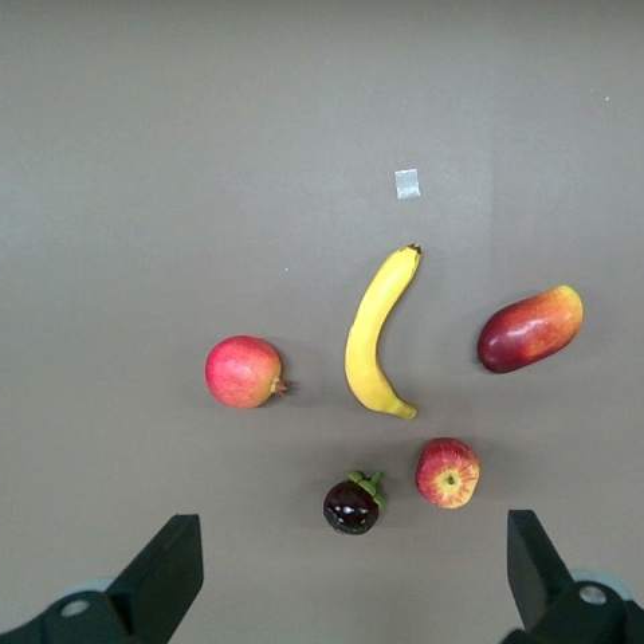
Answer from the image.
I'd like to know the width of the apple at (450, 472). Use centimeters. approx. 6.2cm
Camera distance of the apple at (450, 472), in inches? approx. 21.1in
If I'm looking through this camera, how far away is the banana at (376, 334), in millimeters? approx. 558mm
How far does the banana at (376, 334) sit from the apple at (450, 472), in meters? approx. 0.163m
